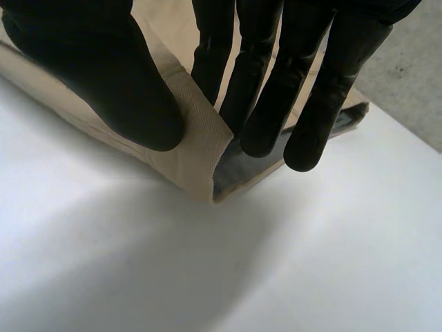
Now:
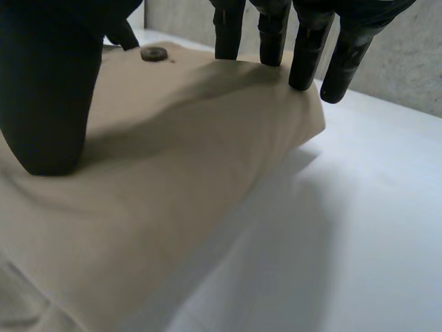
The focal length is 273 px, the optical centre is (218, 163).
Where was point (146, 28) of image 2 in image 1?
out of view
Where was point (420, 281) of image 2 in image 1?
[287, 183]
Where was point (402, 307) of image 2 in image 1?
[266, 190]
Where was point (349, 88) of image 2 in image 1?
[321, 62]
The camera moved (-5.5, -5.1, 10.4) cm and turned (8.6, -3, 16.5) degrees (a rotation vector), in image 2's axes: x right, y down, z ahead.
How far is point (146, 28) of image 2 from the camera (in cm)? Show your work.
Match in image 1: out of view, so can't triangulate
Depth by eye ≈ 83.6 cm
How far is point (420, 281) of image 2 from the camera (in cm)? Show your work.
Match in image 1: (287, 183)
Lens distortion: small
Corrected for the turn = (287, 183) rotated by (-8.6, 3, -16.5) degrees = (313, 202)
Disparity in x = 313 − 420 = -107 px
Pixels from centre = 313 − 218 = 95 px
Depth = (focal length × move right − pixels from centre × move ahead) ÷ disparity = (273 × (-5.5) − 95 × 10.4) ÷ (-107) = (-1501.5 − 988) ÷ (-107) = -2489.5 ÷ (-107) = 23.3 cm
